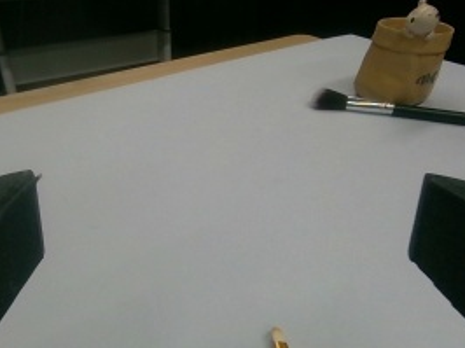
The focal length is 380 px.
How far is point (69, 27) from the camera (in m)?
1.67
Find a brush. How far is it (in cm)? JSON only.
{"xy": [331, 100], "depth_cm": 39.5}
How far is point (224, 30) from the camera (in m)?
2.02
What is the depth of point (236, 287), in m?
0.21
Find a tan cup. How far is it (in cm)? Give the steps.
Location: (401, 63)
Edge pixels: (369, 47), (438, 74)
Apparent size = sqrt((438 - 369)**2 + (74 - 47)**2) = 74 px
Real size ~ 7.4 cm
Depth = focal length * real size / apparent size = 380 * 7.4 / 74 = 38.0 cm
